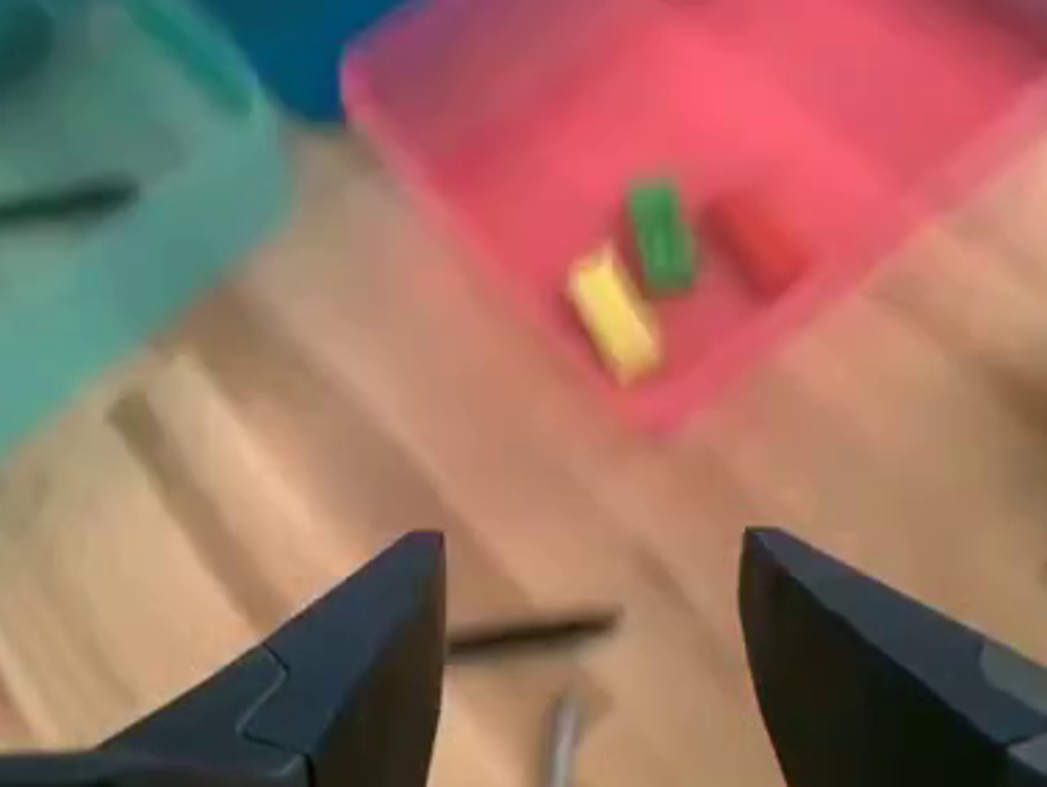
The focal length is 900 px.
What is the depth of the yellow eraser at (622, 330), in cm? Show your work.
Actual size ≈ 5.5 cm
Opposite edges: (583, 258), (646, 372)
Size in pixels = √((646 - 583)² + (372 - 258)²) = 130 px
Depth = focal length · actual size / size in pixels = 900 · 5.5 / 130 = 38.1 cm
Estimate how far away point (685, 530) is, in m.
0.333
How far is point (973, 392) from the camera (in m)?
0.337
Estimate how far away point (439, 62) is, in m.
0.375
